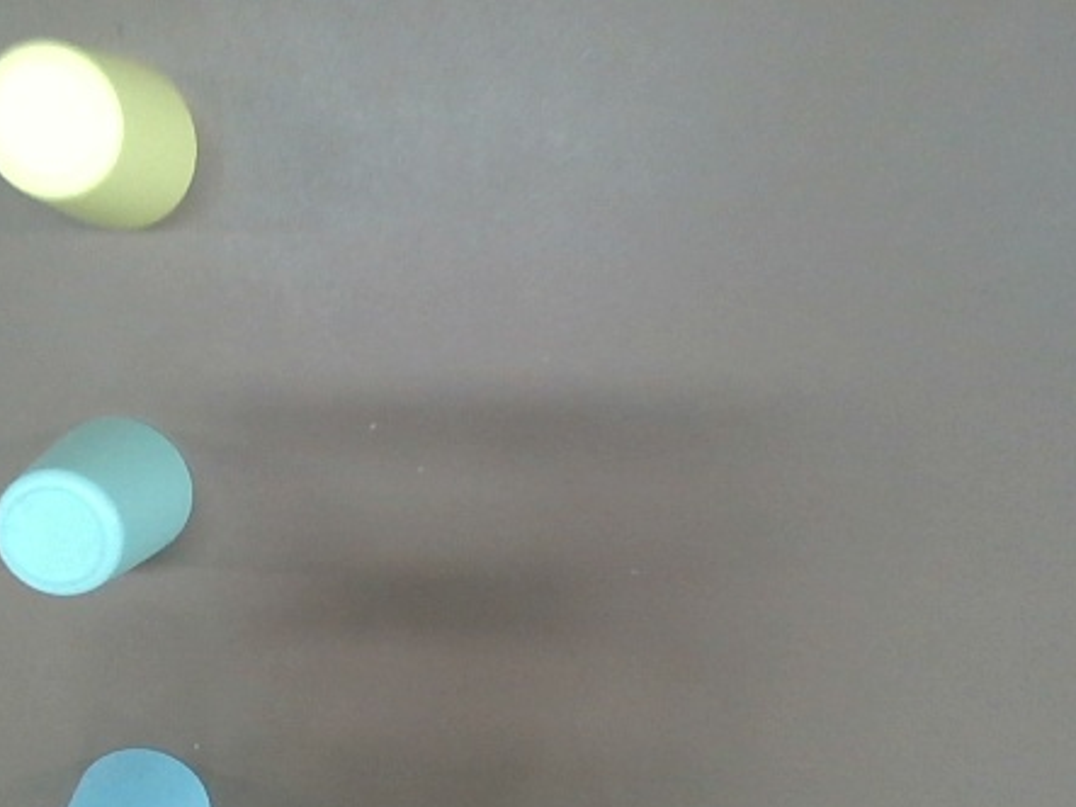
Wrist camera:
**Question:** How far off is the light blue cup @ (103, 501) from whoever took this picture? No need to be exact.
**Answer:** That's 394 millimetres.

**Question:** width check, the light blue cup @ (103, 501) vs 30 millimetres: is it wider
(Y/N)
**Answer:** Y

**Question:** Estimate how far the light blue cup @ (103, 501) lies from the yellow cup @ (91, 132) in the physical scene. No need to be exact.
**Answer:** About 146 millimetres, straight-line.

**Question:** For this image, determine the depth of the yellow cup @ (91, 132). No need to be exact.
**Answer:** About 354 millimetres.

